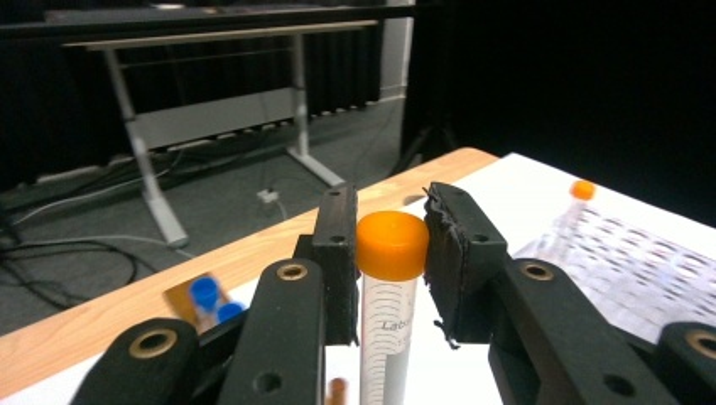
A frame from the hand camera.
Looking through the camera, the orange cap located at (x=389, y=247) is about 0.086 m away.
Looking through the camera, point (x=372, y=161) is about 2.023 m away.
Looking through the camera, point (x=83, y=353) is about 0.338 m away.
